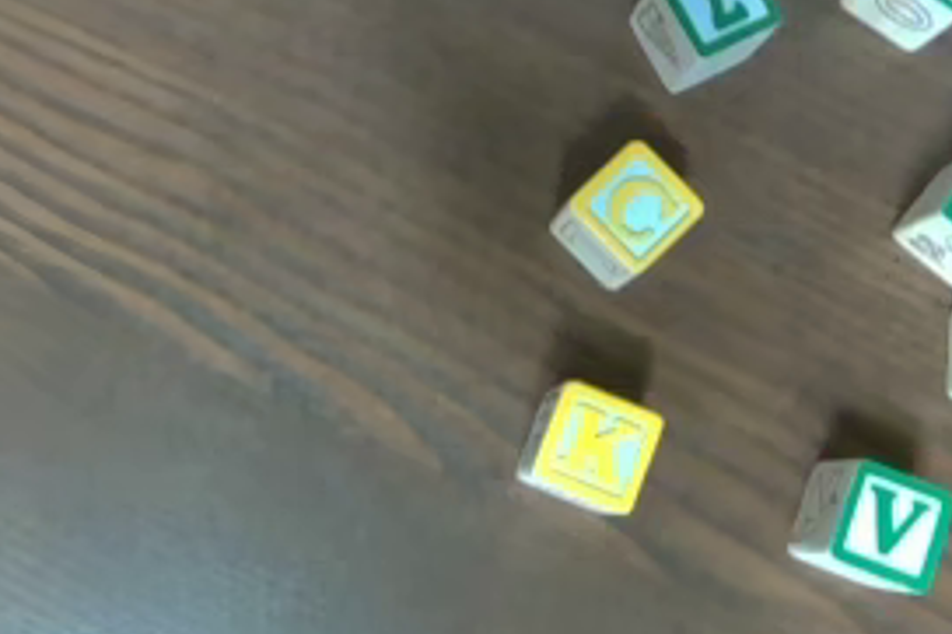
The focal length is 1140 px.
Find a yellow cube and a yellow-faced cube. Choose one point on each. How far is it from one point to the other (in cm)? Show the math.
Yellow cube: at (631, 211), depth ≈ 33.2 cm
Yellow-faced cube: at (593, 439), depth ≈ 32.3 cm
Gap across the image ≈ 6.7 cm
Depth gap = 33.2 - 32.3 = 0.9 cm
Straight-line distance = √(gap across the image² + depth gap²) = √(6.7² + 0.9²) = 6.8 cm
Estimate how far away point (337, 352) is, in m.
0.355
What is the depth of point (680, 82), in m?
0.358
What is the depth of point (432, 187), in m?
0.363
